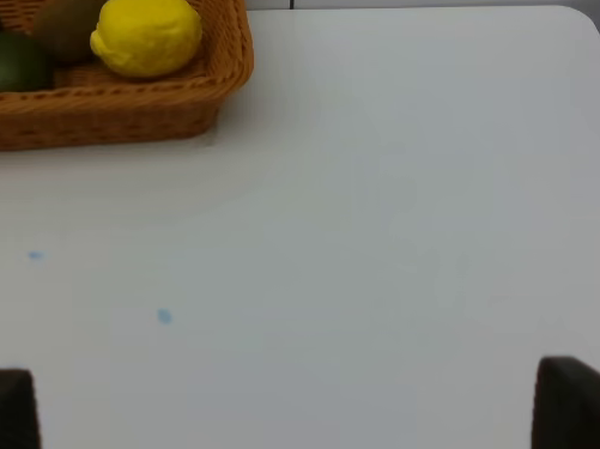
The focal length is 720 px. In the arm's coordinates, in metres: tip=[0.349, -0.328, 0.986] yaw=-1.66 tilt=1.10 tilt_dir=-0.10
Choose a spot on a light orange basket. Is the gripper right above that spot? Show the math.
Light orange basket: at (60, 117)
Where the gripper would land: below the picture
Error right in the picture ≈ -0.138 m
Error up in the picture ≈ 0.325 m
Picture right, in the arm's axes = (cos(yaw), sin(yaw)) = (cos(-1.66), sin(-1.66)) = (-0.089, -0.996)
Picture up, in the arm's axes = (-sin(yaw), cos(yaw)) = (0.996, -0.089)
Move = error right · picture right + error up · picture up = -0.138 · (-0.089, -0.996) + 0.325 · (0.996, -0.089) = (0.336, 0.109) m
New position = tip + move = (0.349, -0.328) + (0.336, 0.109) = (0.685, -0.219) m
Length of the move = √(0.336² + 0.109²) = 0.353 m
Lined up (within 0.02 m)? 0.353 ≥ 0.02, so no
